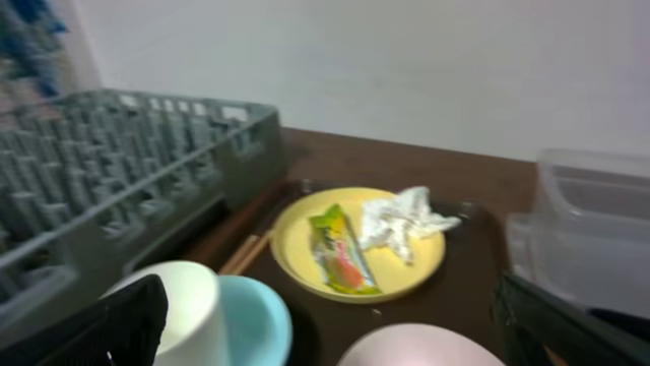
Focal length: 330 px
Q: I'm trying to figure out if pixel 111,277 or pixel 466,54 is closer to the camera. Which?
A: pixel 111,277
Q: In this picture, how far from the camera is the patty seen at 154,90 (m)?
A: Not visible
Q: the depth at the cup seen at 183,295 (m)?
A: 0.212
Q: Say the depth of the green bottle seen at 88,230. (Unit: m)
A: No green bottle in view
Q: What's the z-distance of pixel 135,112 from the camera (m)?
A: 0.684
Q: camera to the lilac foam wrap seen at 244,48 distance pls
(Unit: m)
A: Lilac foam wrap not found
